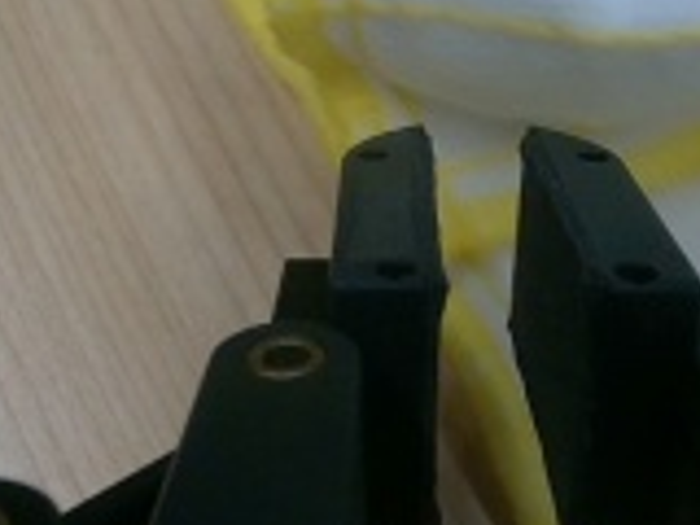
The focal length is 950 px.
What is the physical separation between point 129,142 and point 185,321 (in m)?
0.03

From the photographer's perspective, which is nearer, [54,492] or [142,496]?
[142,496]

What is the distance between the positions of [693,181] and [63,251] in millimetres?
91

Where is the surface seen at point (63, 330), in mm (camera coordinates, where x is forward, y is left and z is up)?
(130, 38, -9)

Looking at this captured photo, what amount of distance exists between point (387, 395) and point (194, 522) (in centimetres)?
2.4

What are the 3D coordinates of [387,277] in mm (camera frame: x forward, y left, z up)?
(78, -3, -1)

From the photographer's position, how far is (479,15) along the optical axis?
115 millimetres

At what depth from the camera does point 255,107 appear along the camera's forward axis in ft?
0.47

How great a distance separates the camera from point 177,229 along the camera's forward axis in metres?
0.14

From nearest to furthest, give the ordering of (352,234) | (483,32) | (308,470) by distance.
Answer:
(308,470) < (352,234) < (483,32)

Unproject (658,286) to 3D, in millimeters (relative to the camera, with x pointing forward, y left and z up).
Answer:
(73, -24, -2)

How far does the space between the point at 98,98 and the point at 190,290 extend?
0.03 meters

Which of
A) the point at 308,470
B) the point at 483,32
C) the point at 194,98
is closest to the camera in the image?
the point at 308,470

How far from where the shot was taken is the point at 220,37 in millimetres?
146

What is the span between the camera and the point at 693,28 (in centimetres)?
12.7

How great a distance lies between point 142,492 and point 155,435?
56 millimetres

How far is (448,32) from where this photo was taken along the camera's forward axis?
11.6 centimetres

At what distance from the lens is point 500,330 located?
0.381 ft

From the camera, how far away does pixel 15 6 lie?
146mm

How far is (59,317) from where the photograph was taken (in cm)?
13.0

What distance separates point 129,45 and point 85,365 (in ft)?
0.16

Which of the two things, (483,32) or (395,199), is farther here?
(483,32)
